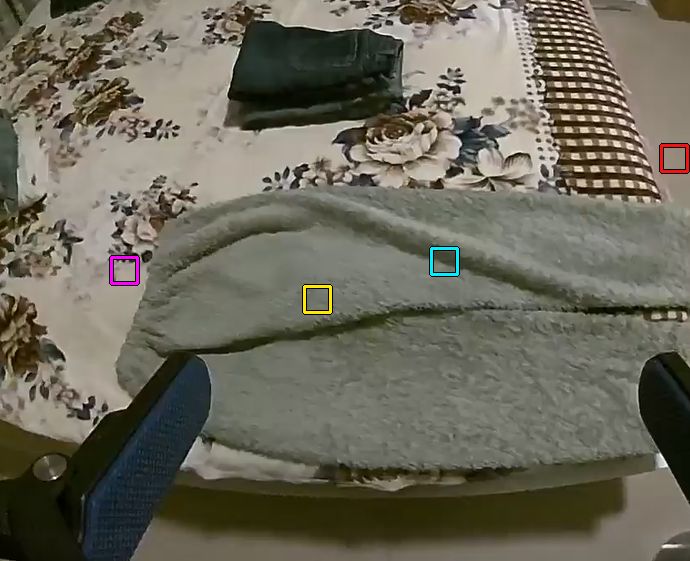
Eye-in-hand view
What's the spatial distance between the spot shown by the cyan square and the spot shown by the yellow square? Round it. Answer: 8in
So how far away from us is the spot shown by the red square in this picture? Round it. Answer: 54in
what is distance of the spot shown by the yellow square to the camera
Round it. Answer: 31in
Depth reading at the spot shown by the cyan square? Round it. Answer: 30in
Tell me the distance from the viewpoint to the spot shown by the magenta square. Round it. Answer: 35in
